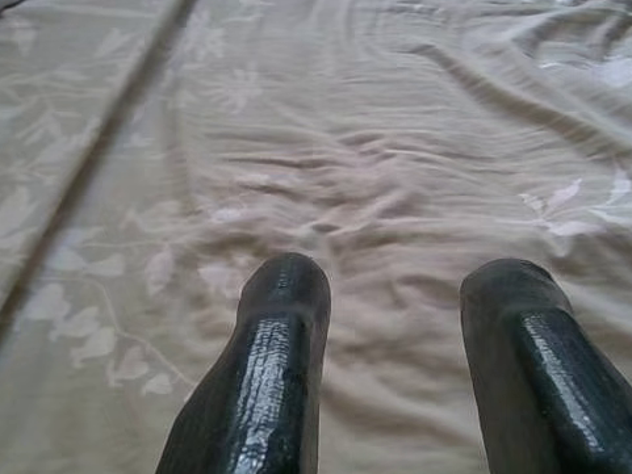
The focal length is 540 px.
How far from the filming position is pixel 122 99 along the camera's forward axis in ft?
1.603

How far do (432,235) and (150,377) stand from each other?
203 mm

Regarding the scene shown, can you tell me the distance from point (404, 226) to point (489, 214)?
2.52 inches

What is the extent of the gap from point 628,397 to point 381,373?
0.251 meters

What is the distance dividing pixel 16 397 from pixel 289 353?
0.973 ft

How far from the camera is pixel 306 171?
0.423 m

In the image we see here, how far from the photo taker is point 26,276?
360 millimetres

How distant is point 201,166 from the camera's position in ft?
1.408

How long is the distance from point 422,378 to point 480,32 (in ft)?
1.365

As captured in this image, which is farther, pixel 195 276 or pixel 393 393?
pixel 195 276

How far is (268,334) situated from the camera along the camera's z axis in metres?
0.070

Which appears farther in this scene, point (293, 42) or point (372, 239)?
point (293, 42)

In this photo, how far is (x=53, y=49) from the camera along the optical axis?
21.38 inches

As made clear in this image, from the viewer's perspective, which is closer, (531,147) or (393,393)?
(393,393)

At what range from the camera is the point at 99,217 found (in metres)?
0.395

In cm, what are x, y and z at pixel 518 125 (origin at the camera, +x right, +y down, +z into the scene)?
(17.5, -9.7, 45.5)

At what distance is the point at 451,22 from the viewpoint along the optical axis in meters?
0.578

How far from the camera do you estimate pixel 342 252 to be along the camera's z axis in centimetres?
36.5

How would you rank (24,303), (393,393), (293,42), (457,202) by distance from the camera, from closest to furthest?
(393,393) < (24,303) < (457,202) < (293,42)

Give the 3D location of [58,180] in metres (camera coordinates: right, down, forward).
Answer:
(-0.195, -0.043, 0.419)

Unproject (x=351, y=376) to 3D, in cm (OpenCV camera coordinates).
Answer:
(2.0, 8.0, 30.3)

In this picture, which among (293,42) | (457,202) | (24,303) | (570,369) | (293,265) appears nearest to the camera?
(570,369)

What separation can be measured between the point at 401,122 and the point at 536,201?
139mm
